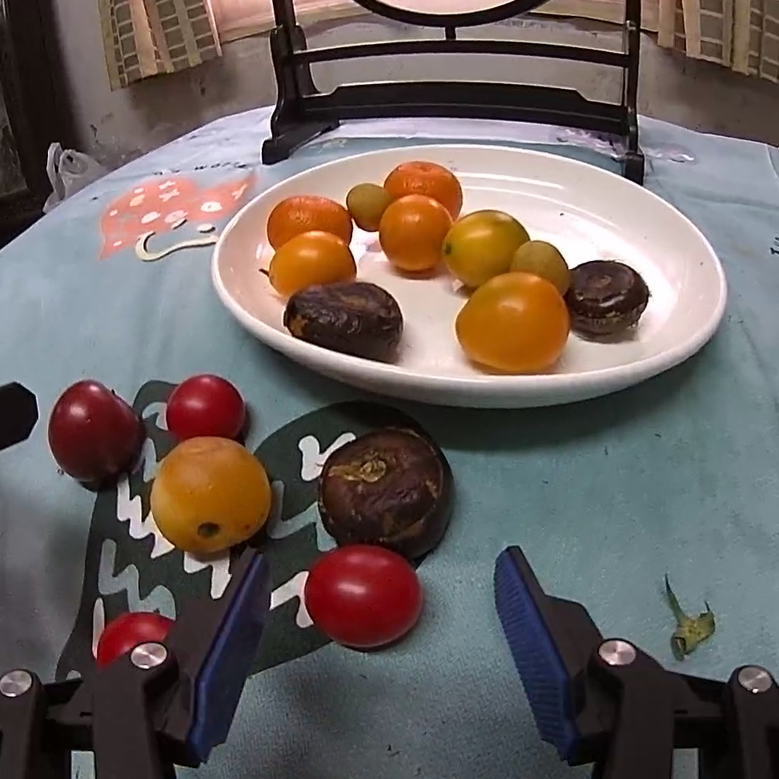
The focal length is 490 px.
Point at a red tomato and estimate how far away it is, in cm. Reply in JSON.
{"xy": [363, 596], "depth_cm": 11.8}
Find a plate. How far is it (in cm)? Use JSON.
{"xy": [673, 344], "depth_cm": 16.0}
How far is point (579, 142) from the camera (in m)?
0.415
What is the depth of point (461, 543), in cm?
14.6
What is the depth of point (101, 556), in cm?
15.5
